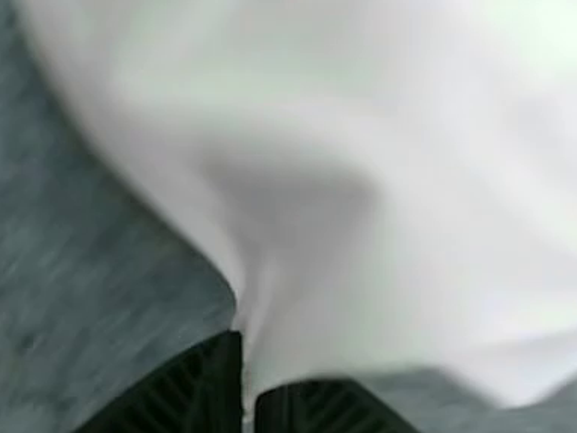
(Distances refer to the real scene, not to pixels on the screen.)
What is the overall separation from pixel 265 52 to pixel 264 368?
5.9cm

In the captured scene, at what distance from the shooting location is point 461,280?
0.129m

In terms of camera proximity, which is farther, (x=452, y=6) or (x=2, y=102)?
(x=2, y=102)

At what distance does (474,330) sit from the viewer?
13.0cm

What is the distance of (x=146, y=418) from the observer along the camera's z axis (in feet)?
0.338

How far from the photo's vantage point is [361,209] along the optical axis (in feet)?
0.421

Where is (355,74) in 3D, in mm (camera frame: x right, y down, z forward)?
(12, -26, 128)

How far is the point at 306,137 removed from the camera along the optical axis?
12.8 centimetres

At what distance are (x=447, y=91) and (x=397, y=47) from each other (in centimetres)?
1.2

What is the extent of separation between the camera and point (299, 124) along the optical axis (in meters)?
0.128

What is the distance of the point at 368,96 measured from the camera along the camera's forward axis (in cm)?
12.8

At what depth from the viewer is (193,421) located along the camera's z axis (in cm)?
10.3

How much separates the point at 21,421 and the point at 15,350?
15 millimetres

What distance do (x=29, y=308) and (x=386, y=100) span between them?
86 millimetres

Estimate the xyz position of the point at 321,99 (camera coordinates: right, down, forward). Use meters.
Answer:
(0.006, -0.022, 0.129)

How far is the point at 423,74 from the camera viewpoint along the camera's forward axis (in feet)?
0.418

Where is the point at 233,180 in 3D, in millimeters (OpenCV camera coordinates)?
(-10, -7, 131)

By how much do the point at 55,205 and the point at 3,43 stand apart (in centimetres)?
3.5
